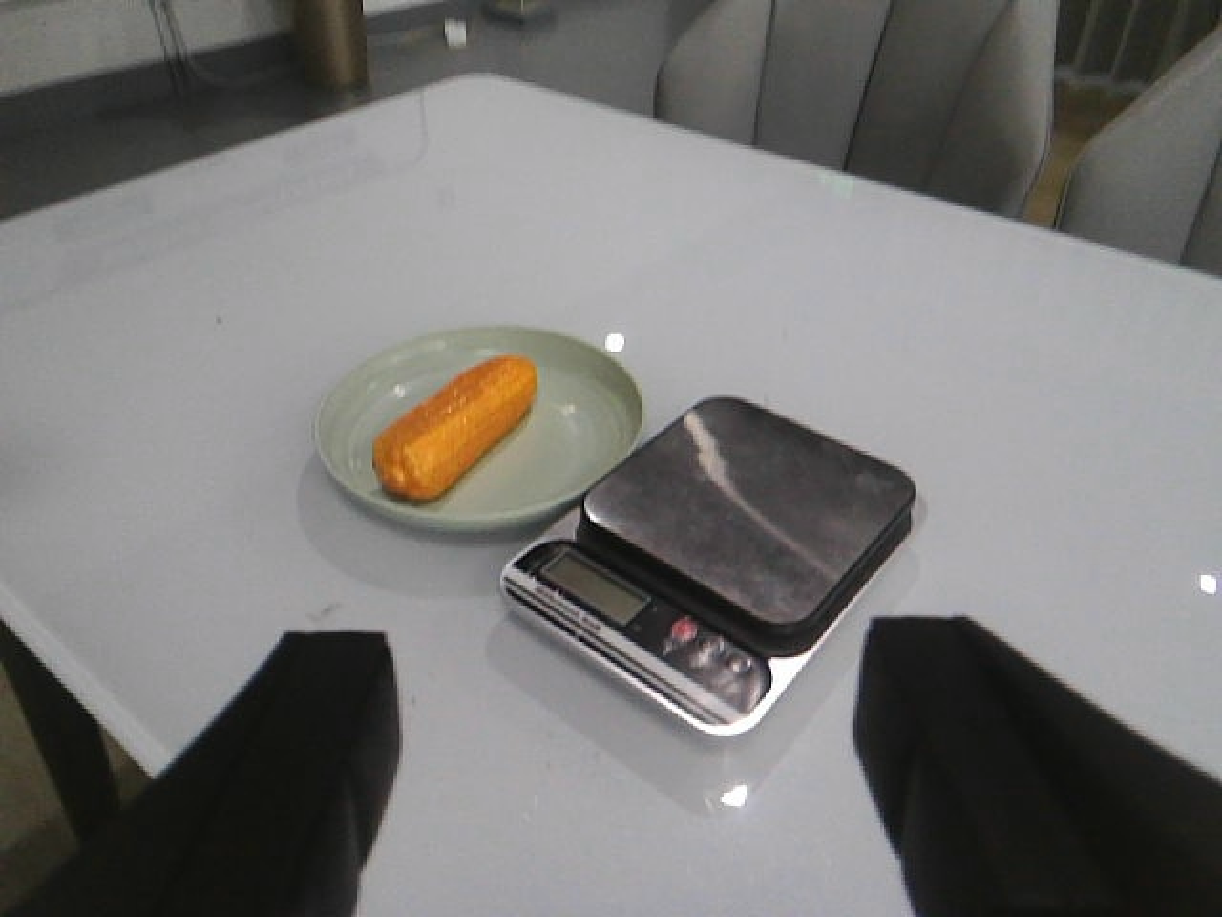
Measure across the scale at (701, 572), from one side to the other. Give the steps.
Real size: about 14.0 cm
Edges: (615, 470), (828, 633)
Size in pixels = sqrt((828 - 615)^2 + (633 - 470)^2) = 268 px
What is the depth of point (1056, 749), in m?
0.088
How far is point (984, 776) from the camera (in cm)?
8.9
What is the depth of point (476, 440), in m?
0.542
